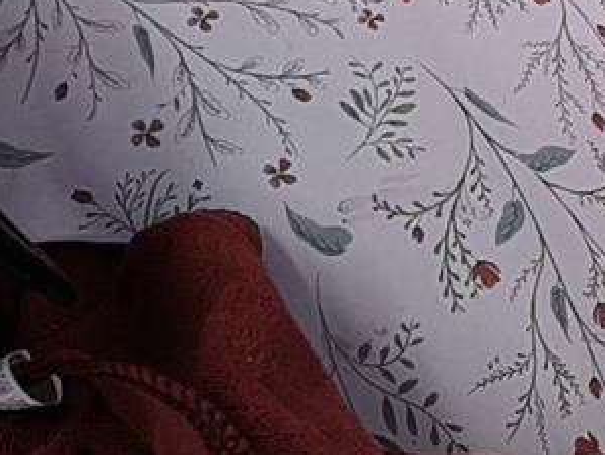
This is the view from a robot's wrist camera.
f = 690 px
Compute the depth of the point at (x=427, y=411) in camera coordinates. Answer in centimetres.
Looks like 23.2 cm.
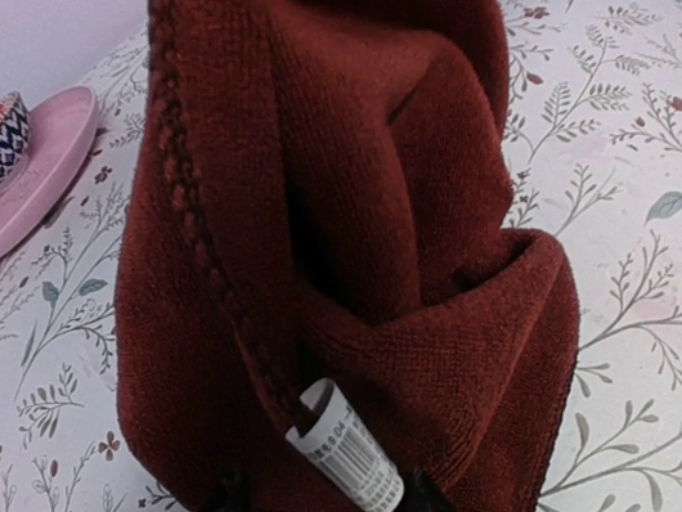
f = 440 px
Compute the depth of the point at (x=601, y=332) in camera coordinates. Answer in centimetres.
Looks like 12.9 cm.
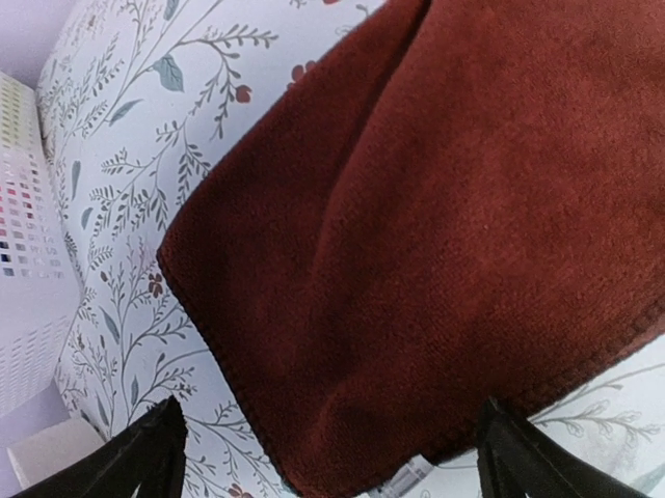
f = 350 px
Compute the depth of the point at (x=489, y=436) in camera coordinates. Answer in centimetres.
Looks like 8.2 cm.
